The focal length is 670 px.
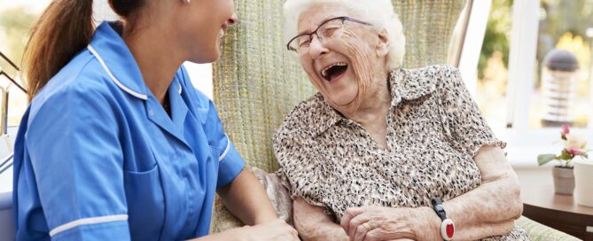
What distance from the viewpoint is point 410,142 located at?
1721 millimetres

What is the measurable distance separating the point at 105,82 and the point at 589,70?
2.70 metres

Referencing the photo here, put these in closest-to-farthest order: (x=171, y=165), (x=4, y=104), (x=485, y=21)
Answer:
(x=171, y=165), (x=4, y=104), (x=485, y=21)

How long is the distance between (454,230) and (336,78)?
482 millimetres

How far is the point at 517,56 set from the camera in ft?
9.93

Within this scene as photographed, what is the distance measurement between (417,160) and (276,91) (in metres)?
0.48

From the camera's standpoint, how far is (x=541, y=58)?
10.1 ft

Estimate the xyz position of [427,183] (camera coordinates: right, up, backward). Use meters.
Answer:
(0.33, -0.16, -1.65)

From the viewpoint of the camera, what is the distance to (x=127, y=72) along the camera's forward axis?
1.18 meters

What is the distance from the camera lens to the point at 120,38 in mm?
1204

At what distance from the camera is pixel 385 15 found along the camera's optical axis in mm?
1807

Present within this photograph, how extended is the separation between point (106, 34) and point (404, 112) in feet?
2.81

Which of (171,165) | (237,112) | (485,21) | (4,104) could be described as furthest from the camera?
(485,21)

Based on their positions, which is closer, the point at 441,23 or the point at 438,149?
the point at 438,149

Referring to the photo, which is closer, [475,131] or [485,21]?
[475,131]

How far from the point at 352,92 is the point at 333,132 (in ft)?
0.40

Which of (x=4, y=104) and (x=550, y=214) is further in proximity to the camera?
(x=550, y=214)

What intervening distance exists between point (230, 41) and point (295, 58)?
193 millimetres

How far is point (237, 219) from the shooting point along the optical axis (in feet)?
5.47

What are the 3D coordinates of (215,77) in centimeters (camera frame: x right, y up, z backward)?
(-23, 12, -189)

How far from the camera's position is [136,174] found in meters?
1.15

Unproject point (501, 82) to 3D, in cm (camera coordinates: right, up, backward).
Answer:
(98, 18, -318)

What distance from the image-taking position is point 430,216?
1.59m
